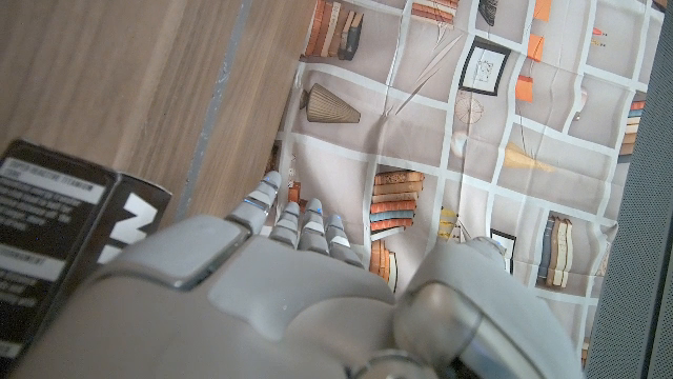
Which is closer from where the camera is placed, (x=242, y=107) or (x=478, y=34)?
(x=242, y=107)

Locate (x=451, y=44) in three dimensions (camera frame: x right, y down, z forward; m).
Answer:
(0.256, -0.327, 0.542)

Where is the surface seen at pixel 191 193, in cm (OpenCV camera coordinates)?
(-15.4, -0.4, 24.2)

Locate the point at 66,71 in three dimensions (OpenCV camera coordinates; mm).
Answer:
(-127, -54, 108)

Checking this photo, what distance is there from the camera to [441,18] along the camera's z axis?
543 mm

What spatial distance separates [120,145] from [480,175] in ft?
1.971

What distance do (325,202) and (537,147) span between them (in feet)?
1.729

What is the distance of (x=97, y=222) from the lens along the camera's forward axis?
0.318ft

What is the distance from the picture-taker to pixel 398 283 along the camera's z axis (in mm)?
531

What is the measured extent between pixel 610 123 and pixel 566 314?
45.5 centimetres

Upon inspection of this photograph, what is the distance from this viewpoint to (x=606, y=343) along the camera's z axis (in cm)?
58.6

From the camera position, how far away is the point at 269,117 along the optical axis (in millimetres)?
424

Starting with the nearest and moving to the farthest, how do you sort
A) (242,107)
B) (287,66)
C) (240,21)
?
(240,21) → (242,107) → (287,66)

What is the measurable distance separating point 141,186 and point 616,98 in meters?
0.951

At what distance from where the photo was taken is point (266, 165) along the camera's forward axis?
0.500 meters

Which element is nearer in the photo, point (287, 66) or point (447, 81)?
point (287, 66)

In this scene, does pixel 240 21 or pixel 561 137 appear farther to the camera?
pixel 561 137

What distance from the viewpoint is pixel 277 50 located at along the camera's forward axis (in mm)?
364

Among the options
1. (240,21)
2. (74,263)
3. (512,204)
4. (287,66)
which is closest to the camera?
(74,263)

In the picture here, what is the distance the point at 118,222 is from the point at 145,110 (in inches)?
3.43

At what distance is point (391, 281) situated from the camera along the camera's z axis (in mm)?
522

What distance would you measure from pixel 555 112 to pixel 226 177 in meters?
0.741

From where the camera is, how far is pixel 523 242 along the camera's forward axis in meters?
0.576
